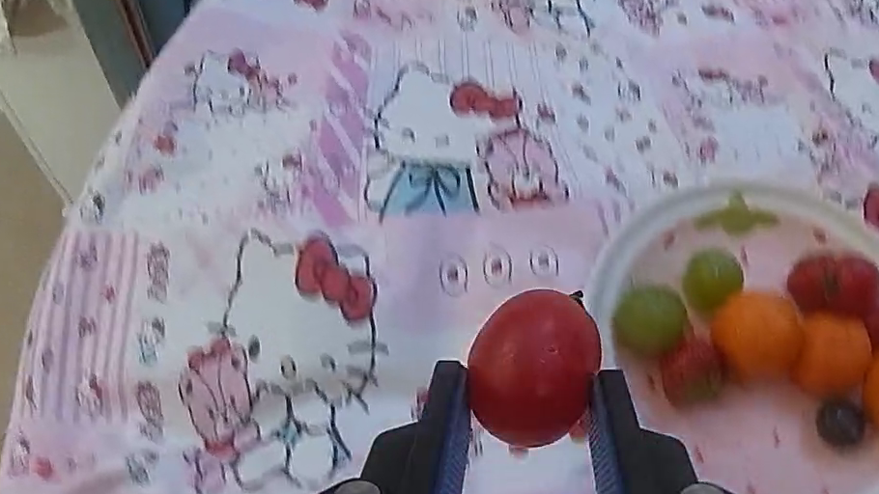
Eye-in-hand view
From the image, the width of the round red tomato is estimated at 2.8 cm.
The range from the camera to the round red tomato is 11.6 cm.
